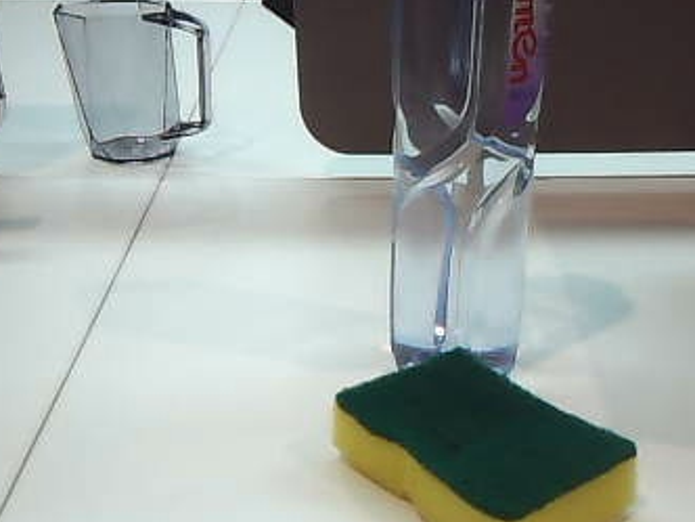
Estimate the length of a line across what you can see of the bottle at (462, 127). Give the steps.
Actual size ≈ 6.0 cm
Edges: (393, 123), (535, 133)
Size in pixels = √((535 - 393)² + (133 - 123)²) = 142 px
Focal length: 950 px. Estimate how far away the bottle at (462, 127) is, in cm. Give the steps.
Distance = focal length · actual size / size in pixels = 950 · 6.0 / 142 = 40.1 cm
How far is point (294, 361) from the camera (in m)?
0.46
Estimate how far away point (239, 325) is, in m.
0.49
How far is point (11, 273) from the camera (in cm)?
54.5
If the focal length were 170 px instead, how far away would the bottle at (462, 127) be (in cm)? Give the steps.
Distance = focal length · actual size / size in pixels = 170 · 6.0 / 142 = 7.2 cm
